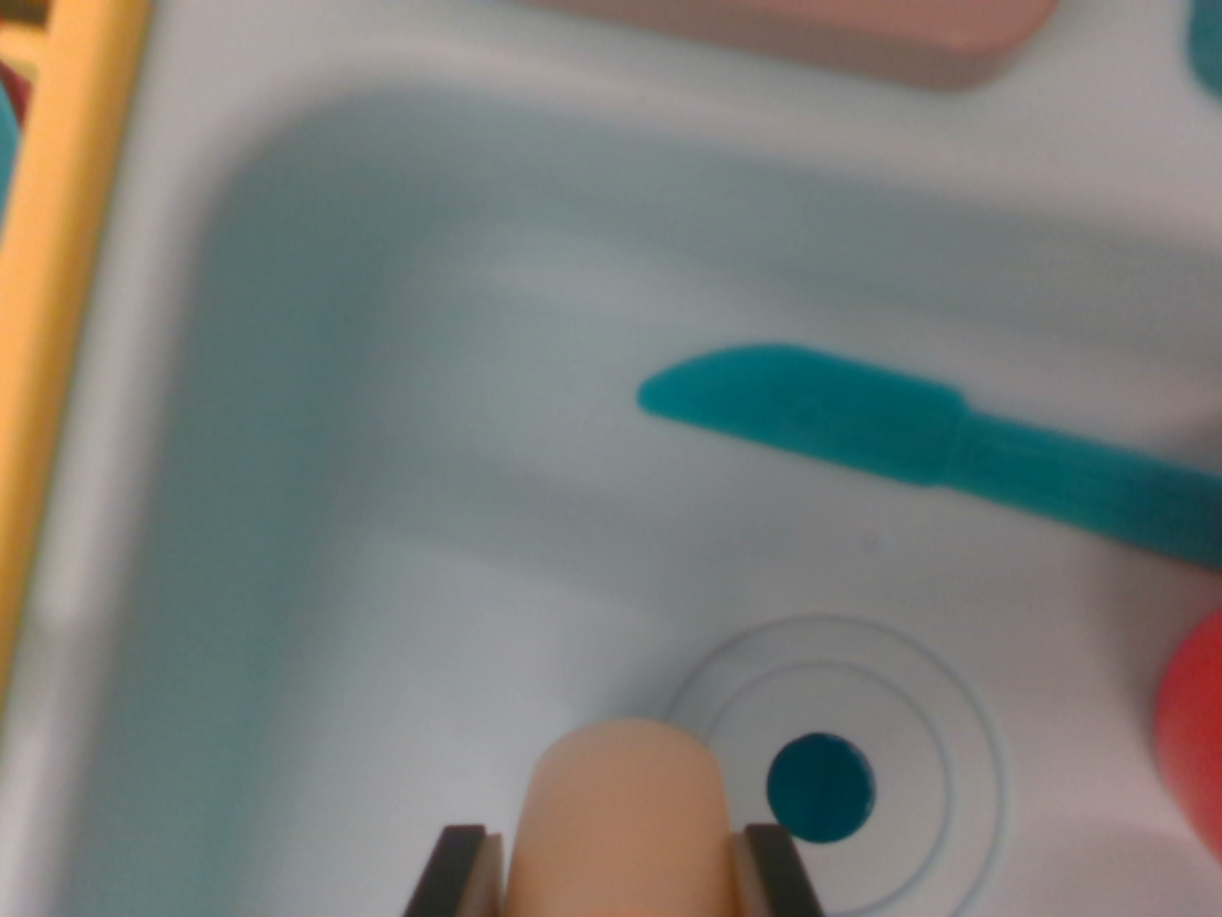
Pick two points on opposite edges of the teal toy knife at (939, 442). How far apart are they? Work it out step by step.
Real span ≈ 1.7 cm
Edge pixels: (928, 486), (954, 390)
Apparent span = √((954 − 928)² + (486 − 390)²) = 99 px
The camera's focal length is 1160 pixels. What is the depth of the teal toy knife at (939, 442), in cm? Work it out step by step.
Depth = focal length × real span / apparent span = 1160 × 1.7 / 99 = 19.9 cm
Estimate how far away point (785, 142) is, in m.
0.137
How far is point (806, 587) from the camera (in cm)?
19.7
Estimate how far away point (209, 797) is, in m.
0.179
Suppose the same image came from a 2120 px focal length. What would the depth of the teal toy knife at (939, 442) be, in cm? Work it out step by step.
Depth = focal length × real span / apparent span = 2120 × 1.7 / 99 = 36.4 cm
